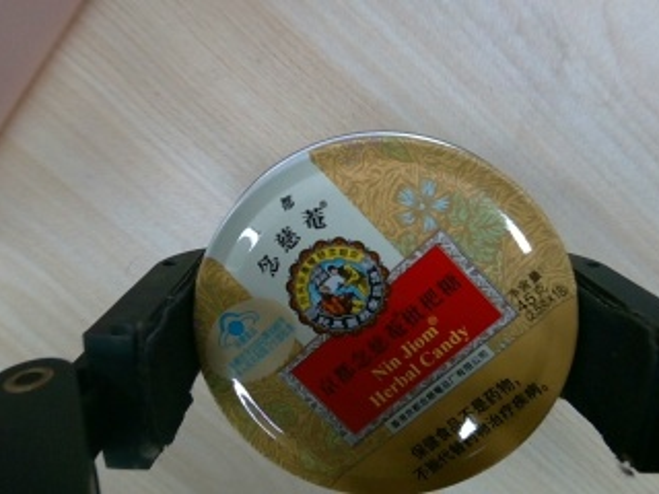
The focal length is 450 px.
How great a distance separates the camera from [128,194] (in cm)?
13.8

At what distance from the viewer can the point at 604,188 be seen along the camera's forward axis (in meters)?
0.129

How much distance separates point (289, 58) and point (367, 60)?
0.022m

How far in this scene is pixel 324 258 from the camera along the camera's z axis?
0.070 meters

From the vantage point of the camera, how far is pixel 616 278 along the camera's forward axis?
0.078 m

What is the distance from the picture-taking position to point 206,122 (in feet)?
0.434

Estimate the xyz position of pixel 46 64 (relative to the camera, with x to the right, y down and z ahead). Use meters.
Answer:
(-0.083, -0.054, 0.132)

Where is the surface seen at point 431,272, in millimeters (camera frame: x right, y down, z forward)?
(16, 4, 70)

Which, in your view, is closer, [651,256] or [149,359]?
[149,359]

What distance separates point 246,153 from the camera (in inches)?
5.26

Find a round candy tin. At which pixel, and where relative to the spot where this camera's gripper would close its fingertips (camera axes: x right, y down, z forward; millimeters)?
(384,313), offset (-1, 4, -41)

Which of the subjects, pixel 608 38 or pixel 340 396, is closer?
pixel 340 396

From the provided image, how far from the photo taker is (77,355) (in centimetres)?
15.0

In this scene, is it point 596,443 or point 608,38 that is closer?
point 608,38

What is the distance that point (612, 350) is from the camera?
0.070 m

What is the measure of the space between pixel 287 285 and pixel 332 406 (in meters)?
0.022

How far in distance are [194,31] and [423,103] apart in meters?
0.069
